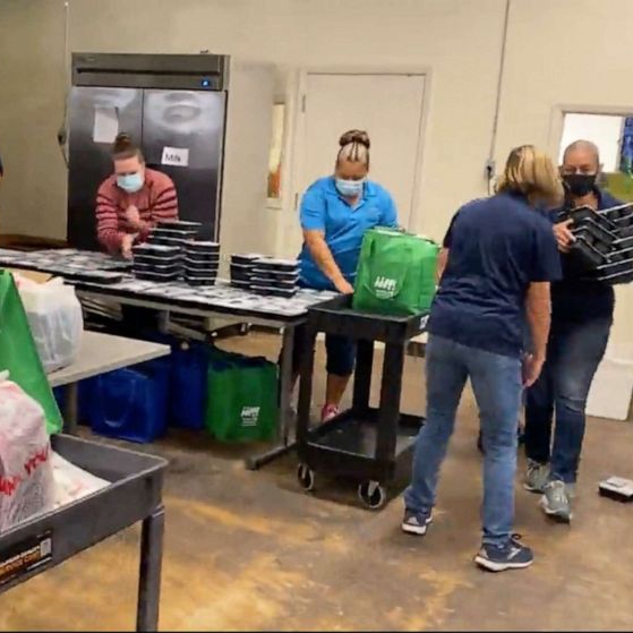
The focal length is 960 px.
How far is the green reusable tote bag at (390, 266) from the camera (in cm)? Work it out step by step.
Endpoints: (395, 229), (395, 315)
Physical span ≈ 29.2 cm
Span in pixels = 315 − 229 = 86 px
Distance from the camera = focal length × physical span / span in pixels = 960 × 29.2 / 86 = 326.0 cm
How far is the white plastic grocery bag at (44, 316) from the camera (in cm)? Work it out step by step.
Endpoints: (19, 271), (51, 373)
Physical span ≈ 27.8 cm
Span in pixels = √((51 − 19)² + (373 − 271)²) = 107 px
Distance from the camera = focal length × physical span / span in pixels = 960 × 27.8 / 107 = 249.4 cm
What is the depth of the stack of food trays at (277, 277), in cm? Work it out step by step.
Endpoints: (250, 277), (298, 277)
Physical span ≈ 18.9 cm
Span in pixels = 298 − 250 = 48 px
Distance from the camera = focal length × physical span / span in pixels = 960 × 18.9 / 48 = 378.0 cm
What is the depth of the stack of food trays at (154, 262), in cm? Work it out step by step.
Endpoints: (131, 261), (183, 261)
Physical span ≈ 21.0 cm
Span in pixels = 183 − 131 = 52 px
Distance from the camera = focal length × physical span / span in pixels = 960 × 21.0 / 52 = 387.7 cm
